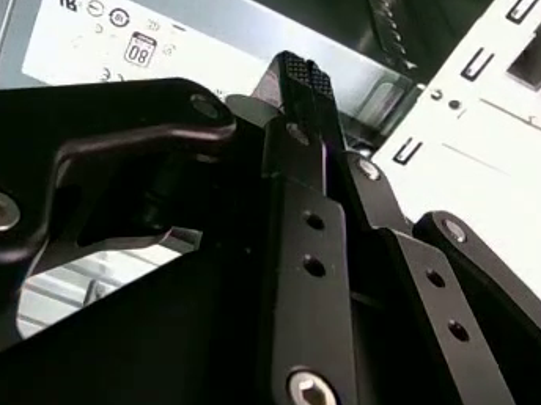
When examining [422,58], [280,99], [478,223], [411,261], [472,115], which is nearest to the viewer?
[411,261]

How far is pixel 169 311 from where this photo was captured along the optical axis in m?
0.079

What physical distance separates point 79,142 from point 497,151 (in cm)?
38.0

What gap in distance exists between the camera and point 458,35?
0.619 feet

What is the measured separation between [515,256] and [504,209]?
0.049 m

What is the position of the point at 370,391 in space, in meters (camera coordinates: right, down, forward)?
(0.013, 0.024, 0.081)

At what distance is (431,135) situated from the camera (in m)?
0.207

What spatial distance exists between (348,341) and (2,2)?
0.574ft

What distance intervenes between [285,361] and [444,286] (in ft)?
0.124

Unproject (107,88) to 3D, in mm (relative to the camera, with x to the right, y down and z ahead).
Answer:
(-27, -19, 103)

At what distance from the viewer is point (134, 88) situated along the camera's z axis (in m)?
0.107

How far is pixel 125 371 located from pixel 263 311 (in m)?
0.017

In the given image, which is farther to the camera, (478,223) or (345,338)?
(478,223)

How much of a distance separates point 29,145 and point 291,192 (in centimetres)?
4.0

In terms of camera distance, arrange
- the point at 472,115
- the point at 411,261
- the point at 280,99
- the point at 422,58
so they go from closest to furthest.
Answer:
1. the point at 411,261
2. the point at 280,99
3. the point at 422,58
4. the point at 472,115

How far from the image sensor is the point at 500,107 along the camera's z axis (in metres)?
0.400

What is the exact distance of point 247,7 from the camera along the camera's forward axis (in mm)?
196

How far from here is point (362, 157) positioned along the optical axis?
0.132 m

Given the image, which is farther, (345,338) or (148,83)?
(148,83)

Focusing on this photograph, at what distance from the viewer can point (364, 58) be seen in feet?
0.677

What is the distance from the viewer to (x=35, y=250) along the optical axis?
7.2 centimetres

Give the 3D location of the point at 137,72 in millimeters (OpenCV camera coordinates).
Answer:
(-46, -45, 212)

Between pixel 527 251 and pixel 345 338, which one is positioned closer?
pixel 345 338
